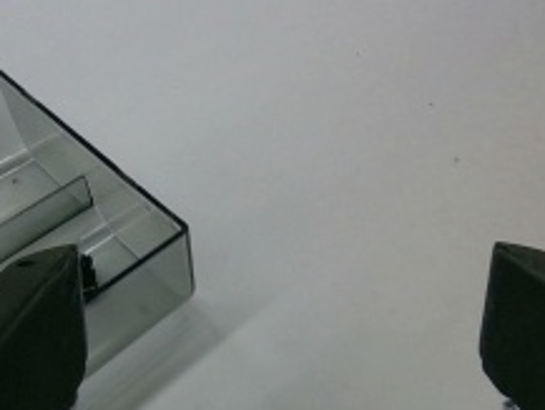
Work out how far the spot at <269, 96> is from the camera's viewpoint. From where the picture was taken, the spot at <269, 96> is about 28.5 cm away.
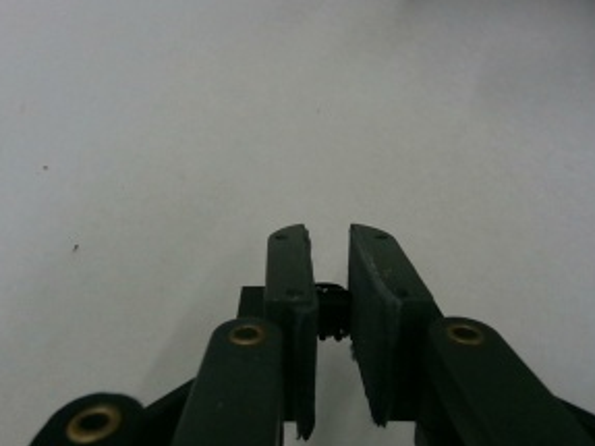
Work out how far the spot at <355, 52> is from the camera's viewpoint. From where the picture was taken, the spot at <355, 52> is about 21.6 cm away.
